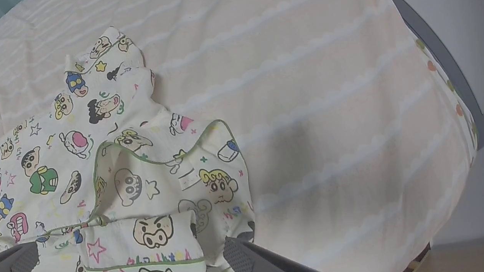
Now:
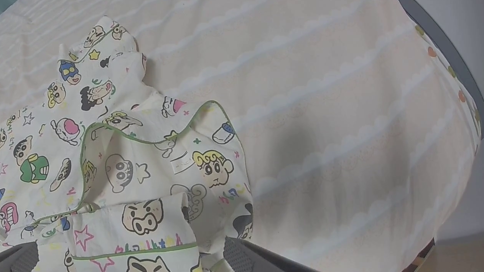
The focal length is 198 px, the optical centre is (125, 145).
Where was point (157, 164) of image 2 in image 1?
[165, 181]
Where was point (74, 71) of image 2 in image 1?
[81, 83]
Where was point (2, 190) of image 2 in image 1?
[11, 200]
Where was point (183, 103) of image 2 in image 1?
[190, 120]
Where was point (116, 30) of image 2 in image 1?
[122, 42]
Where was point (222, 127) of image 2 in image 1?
[227, 144]
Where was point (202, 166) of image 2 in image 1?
[208, 183]
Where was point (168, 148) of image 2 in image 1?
[175, 164]
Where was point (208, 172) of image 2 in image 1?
[213, 189]
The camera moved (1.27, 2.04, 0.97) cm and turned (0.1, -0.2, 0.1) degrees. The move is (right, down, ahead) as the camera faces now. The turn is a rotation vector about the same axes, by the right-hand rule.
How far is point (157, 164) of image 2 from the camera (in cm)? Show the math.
Same point in image 1: (165, 181)
Lens distortion: small
With the camera's turn undone = (165, 181) rotated by (-0.1, 0.2, -0.1) degrees = (166, 181)
Shift in y = 181 − 164 = 17 px
Pixels from centre = 181 − 145 = 36 px
Depth = (focal length × move down − pixels from centre × move ahead) / shift = (198 × 2.04 − 36 × 0.97) / 17 = (403.92 − 34.92) / 17 = 369 / 17 = 21.7 cm
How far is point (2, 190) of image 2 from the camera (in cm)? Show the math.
Same point in image 1: (11, 200)
Lens distortion: too large to triangulate
Depth ≈ 30.9 cm
